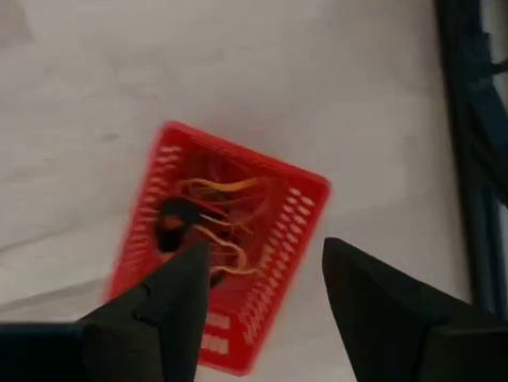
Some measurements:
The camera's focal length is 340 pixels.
[request] how far are the fingertips from the red basket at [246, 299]?
[reply] approximately 192 mm
